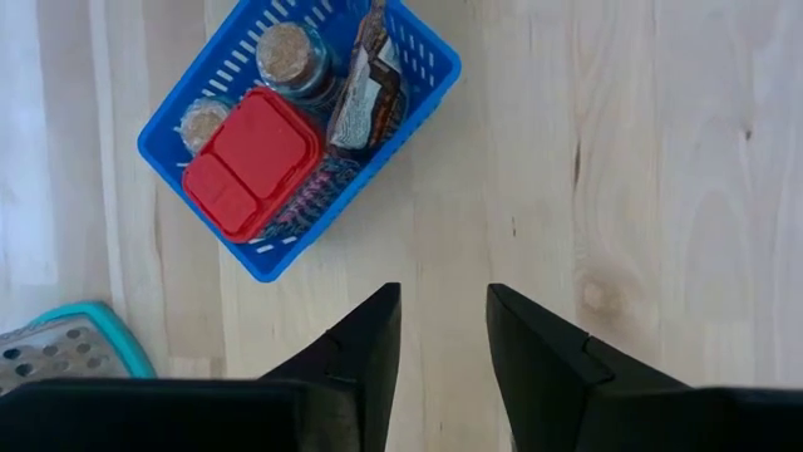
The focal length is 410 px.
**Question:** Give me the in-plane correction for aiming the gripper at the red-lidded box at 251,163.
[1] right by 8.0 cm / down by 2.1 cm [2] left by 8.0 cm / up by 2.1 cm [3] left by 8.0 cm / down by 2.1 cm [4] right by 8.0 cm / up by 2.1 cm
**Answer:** 2

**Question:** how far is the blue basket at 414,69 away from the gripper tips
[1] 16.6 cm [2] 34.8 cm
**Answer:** 1

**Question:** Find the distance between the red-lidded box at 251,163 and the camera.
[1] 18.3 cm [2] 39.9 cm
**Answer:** 1

